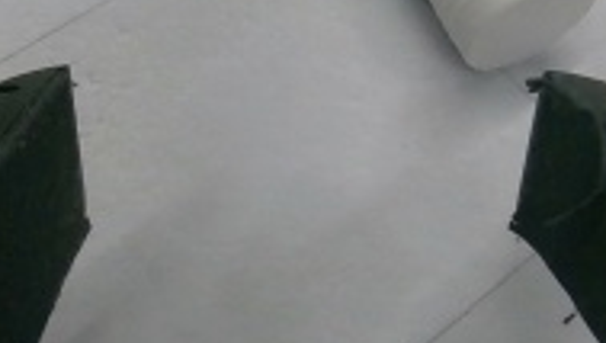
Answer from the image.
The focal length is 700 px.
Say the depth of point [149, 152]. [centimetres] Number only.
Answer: 13.0
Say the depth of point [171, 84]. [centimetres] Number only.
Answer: 13.6
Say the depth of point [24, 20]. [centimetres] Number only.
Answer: 14.1
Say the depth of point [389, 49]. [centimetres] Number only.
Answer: 14.2
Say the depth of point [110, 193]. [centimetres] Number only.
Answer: 12.6
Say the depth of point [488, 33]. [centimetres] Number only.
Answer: 13.1
